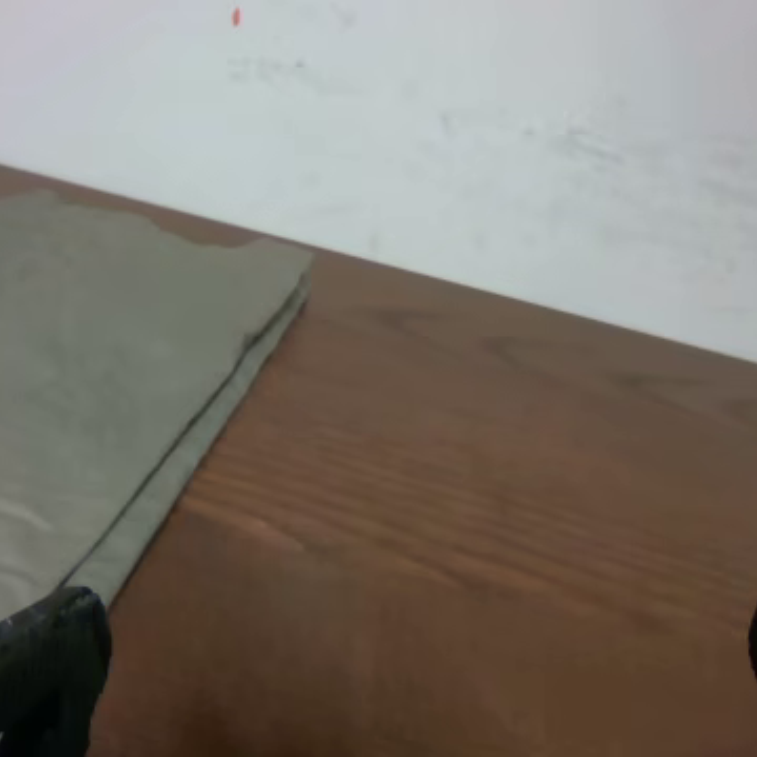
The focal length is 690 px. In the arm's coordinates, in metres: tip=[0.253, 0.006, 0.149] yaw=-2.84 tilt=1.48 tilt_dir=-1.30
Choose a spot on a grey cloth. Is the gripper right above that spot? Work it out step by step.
Grey cloth: at (11, 350)
Going straight down, the gripper lands: below the picture
Error right in the picture ≈ -0.192 m
Error up in the picture ≈ 0.255 m
Picture right, in the arm's axes = (cos(yaw), sin(yaw)) = (cos(-2.84), sin(-2.84)) = (-0.955, -0.297)
Picture up, in the arm's axes = (-sin(yaw), cos(yaw)) = (0.297, -0.955)
Move = error right · picture right + error up · picture up = -0.192 · (-0.955, -0.297) + 0.255 · (0.297, -0.955) = (0.259, -0.187) m
Target = tip + move = (0.253, 0.006) + (0.259, -0.187) = (0.512, -0.181) m
Length of the move = √(0.259² + (-0.187)²) = 0.319 m
Lined up (within 0.02 m)? 0.319 ≥ 0.02, so no
